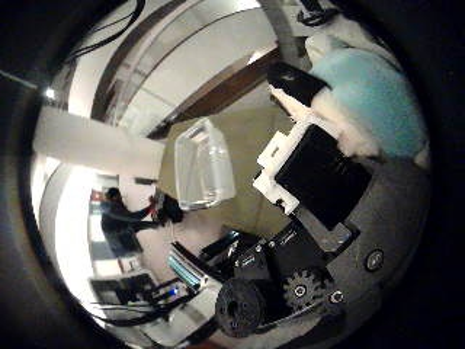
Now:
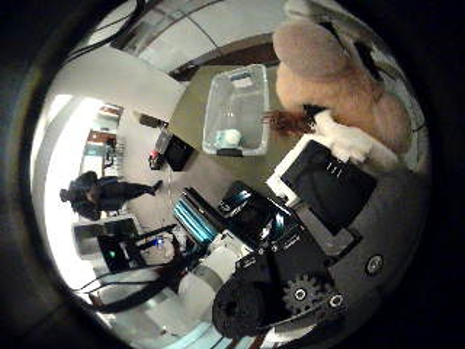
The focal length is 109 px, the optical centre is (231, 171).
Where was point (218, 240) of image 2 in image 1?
[203, 283]
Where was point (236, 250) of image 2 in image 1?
[216, 290]
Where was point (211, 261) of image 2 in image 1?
[195, 300]
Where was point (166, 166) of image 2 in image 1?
[168, 221]
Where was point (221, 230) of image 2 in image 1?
[203, 275]
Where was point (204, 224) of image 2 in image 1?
[192, 272]
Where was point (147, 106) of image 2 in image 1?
[136, 171]
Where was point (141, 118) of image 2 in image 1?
[135, 179]
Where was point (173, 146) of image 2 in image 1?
[168, 200]
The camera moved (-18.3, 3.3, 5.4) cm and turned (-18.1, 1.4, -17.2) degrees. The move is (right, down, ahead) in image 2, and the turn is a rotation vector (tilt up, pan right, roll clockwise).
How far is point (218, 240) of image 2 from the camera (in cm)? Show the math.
Same point in image 1: (203, 283)
Lens distortion: too large to triangulate
Depth by eye ≈ 35.7 cm
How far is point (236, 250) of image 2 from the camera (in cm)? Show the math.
Same point in image 1: (216, 290)
Lens distortion: too large to triangulate
Depth by eye ≈ 32.0 cm
